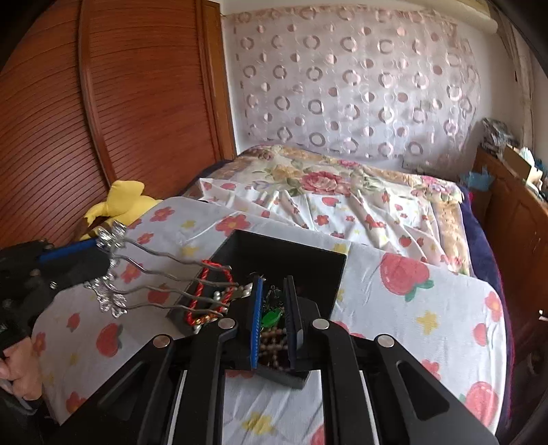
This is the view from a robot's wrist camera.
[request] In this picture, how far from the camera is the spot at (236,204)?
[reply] Its depth is about 77.3 cm.
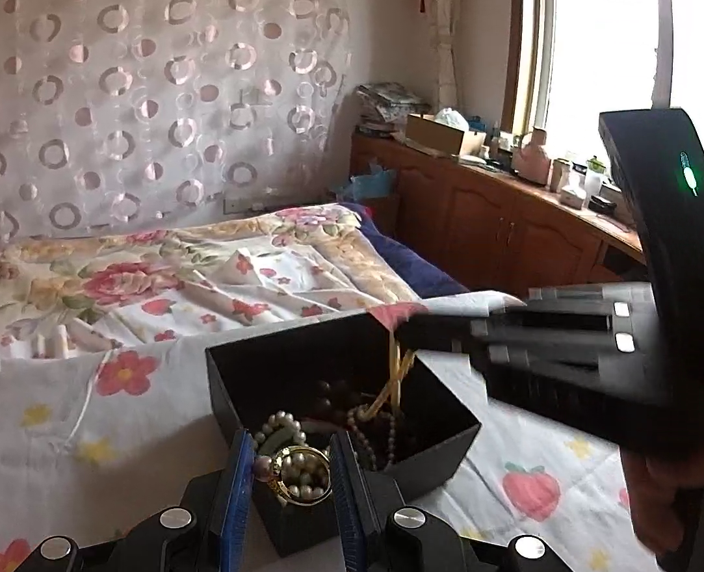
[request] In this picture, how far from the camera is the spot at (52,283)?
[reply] Its depth is about 84.4 cm.
